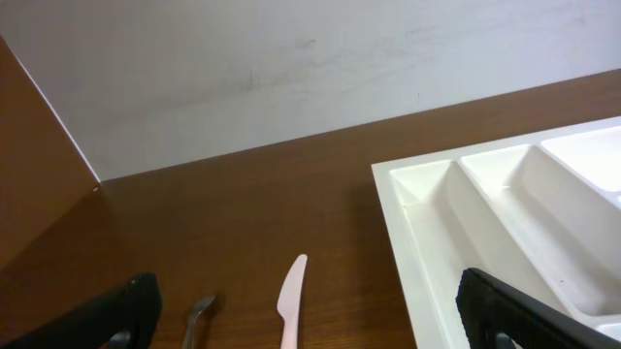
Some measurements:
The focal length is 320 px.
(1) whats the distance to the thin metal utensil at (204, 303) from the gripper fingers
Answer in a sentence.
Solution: From the end effector fingertips to the thin metal utensil at (204, 303) it is 26 centimetres.
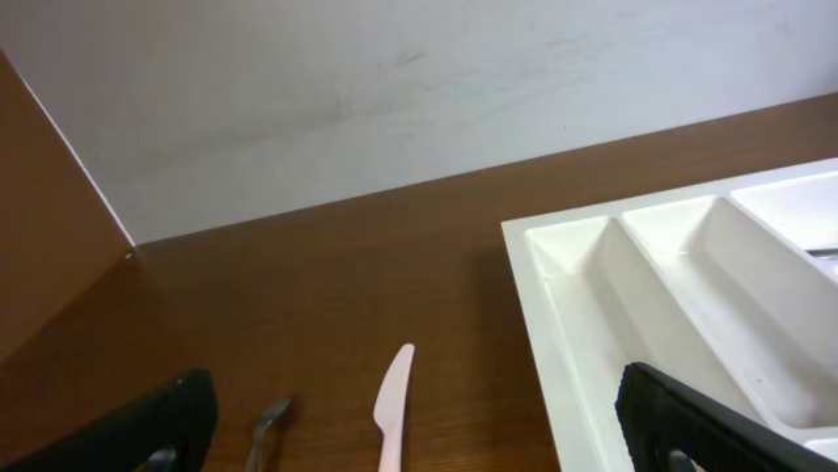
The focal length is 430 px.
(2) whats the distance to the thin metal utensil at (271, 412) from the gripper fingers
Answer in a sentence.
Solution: From the end effector fingertips to the thin metal utensil at (271, 412) it is 26 centimetres.
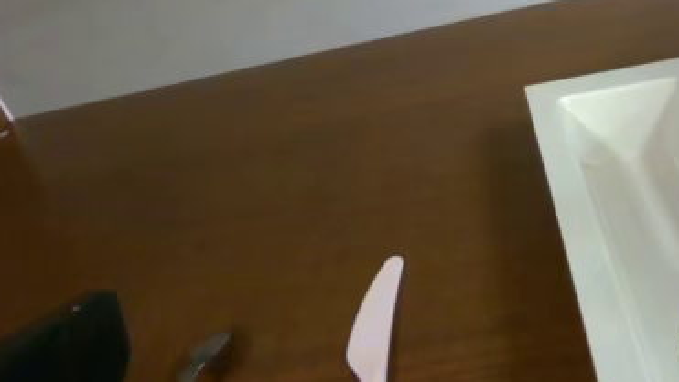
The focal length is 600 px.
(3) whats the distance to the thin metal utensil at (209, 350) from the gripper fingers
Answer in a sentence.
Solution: From the end effector fingertips to the thin metal utensil at (209, 350) it is 26 centimetres.
